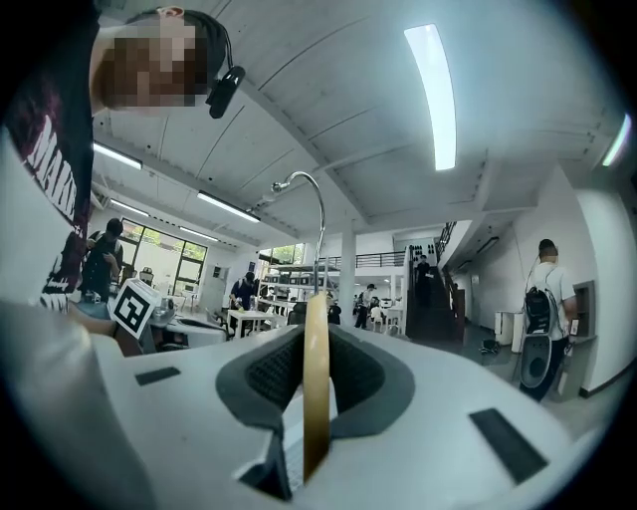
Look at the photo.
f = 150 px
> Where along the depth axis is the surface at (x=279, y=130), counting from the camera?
around 115.3cm
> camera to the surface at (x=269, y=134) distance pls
around 133.4cm
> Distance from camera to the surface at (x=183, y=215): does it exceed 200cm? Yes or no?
yes
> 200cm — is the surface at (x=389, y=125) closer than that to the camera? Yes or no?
yes
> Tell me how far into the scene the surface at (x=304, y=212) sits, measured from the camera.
around 296.0cm
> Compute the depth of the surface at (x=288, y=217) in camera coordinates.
around 323.2cm
